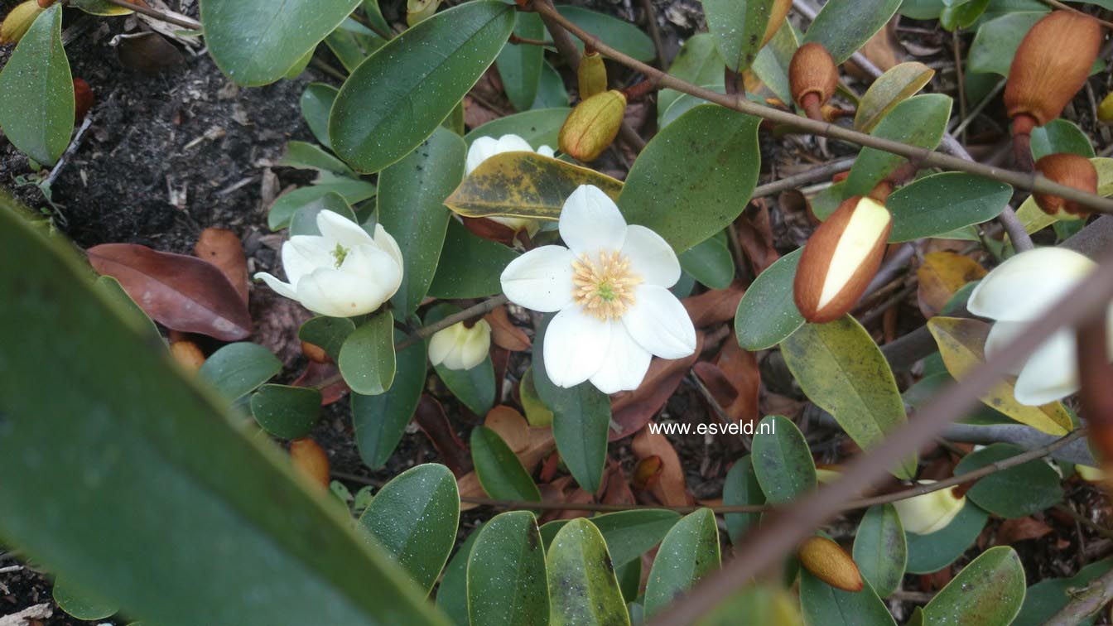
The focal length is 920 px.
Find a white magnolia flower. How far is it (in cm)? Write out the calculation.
Pixel: (602, 296)
Edge pixels: (565, 203), (638, 383)
Size in the image = √((638 - 565)² + (383 - 203)²) = 194 px
Physical size ≈ 4.4 cm
Distance from the camera = focal length × physical size / size in the image = 920 × 4.4 / 194 = 20.9 cm
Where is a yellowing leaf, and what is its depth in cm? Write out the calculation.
Pixel: (524, 187)
Edge pixels: (444, 200), (618, 180)
Size in the image = √((618 - 444)² + (200 - 180)²) = 175 px
Physical size ≈ 3.8 cm
Distance from the camera = focal length × physical size / size in the image = 920 × 3.8 / 175 = 20.0 cm
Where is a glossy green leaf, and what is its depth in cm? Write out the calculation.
Pixel: (421, 210)
Edge pixels: (401, 318), (434, 131)
Size in the image = √((434 - 401)² + (318 - 131)²) = 190 px
Physical size ≈ 4.5 cm
Distance from the camera = focal length × physical size / size in the image = 920 × 4.5 / 190 = 21.8 cm
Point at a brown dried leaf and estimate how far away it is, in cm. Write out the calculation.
Pixel: (176, 290)
Edge pixels: (90, 247), (251, 326)
Size in the image = √((251 - 90)² + (326 - 247)²) = 179 px
Physical size ≈ 4.9 cm
Distance from the camera = focal length × physical size / size in the image = 920 × 4.9 / 179 = 25.2 cm
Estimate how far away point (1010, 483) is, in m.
0.25
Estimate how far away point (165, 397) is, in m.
0.10
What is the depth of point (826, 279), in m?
0.15
